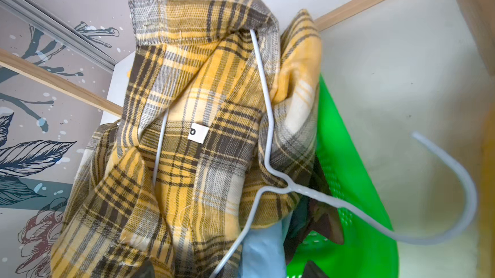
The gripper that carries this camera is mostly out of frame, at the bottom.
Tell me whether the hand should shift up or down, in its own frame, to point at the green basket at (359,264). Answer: The gripper should go down.
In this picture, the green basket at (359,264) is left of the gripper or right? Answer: right
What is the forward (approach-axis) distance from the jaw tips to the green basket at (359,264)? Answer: About 28 mm along the axis.
